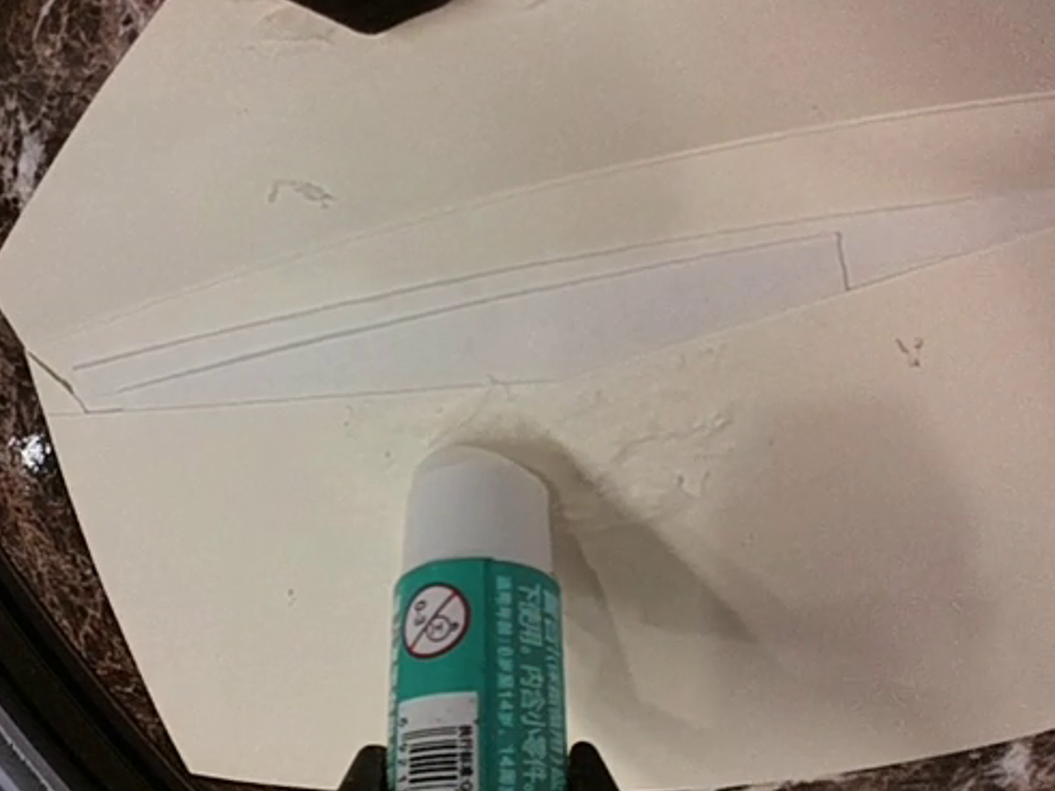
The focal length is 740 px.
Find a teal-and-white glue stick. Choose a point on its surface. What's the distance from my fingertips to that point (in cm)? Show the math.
Where the fingertips would meet: at (476, 775), depth ~ 9.4 cm
Teal-and-white glue stick: at (478, 695), depth ~ 8.0 cm
Ahead = object depth - fingertip depth = 8.0 - 9.4 = -1.4 cm
Right of the fingertips ~ 0.0 cm
Down from the fingertips ~ -1.8 cm
Distance = sqrt(ahead**2 + right**2 + down**2) = sqrt((-1.4)**2 + 0.0**2 + (-1.8)**2) = 2.3 cm
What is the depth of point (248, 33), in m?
0.11
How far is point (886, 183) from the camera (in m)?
0.09
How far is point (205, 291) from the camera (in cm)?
12.3
